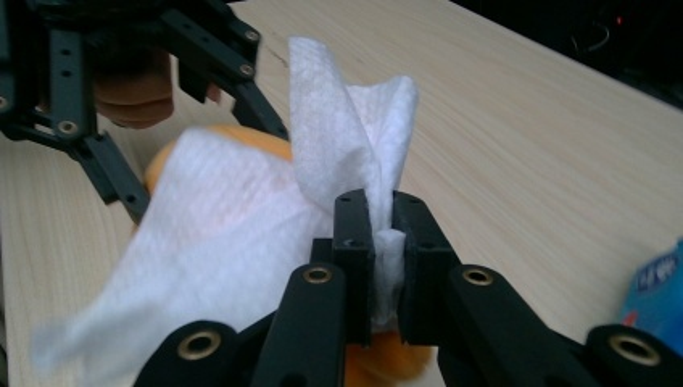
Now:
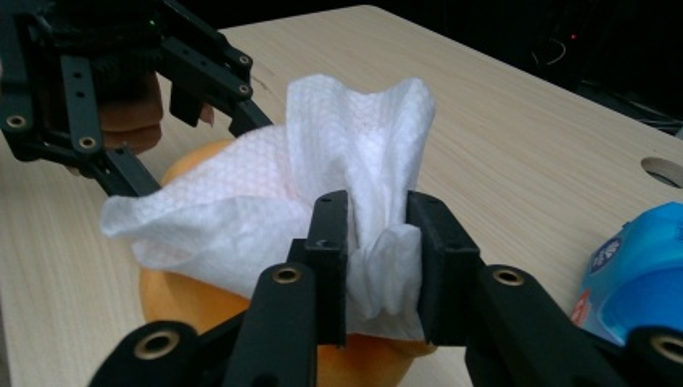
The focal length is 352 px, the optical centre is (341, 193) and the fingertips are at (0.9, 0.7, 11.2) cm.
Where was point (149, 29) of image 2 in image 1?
[146, 1]
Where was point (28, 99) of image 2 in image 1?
[10, 78]
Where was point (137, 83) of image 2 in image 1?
[146, 54]
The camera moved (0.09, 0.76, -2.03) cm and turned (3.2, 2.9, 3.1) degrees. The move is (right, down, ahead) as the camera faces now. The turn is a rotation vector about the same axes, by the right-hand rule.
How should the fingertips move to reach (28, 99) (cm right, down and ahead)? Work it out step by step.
In image 1: (10, 78)
Lens distortion: small
Without the rotation = (10, 78) rotated by (-3.2, -2.9, -3.1) degrees = (-25, 113)
Disparity in x = -25 - 28 = -53 px
Pixels from centre = -25 - 341 = -366 px
Depth = (focal length × move right - pixels from centre × move ahead) / disparity = (352 × 0.09 - (-366) × (-2.03)) / (-53) = (31.68 - 742.98) / (-53) = -711.3 / (-53) = 13.4 cm
Right of the camera ≈ -12.1 cm
Down from the camera ≈ -3.6 cm
From the fingertips = (right, down, depth) - fingertips = (-12.1, -3.6, 13.4) - (0.9, 0.7, 11.2) = (-13.0, -4.3, 2.2) cm
Between the fingers? no
